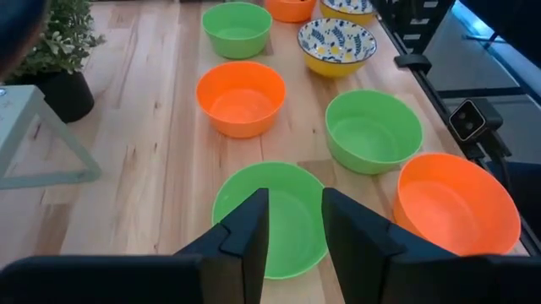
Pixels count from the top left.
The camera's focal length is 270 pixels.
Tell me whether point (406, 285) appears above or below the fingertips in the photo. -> Below.
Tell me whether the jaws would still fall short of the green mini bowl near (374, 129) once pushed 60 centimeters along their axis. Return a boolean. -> False
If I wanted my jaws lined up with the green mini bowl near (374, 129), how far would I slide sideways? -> Right 134 millimeters.
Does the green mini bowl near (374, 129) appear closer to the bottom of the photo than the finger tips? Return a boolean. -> False.
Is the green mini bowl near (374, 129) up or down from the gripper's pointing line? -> Down.
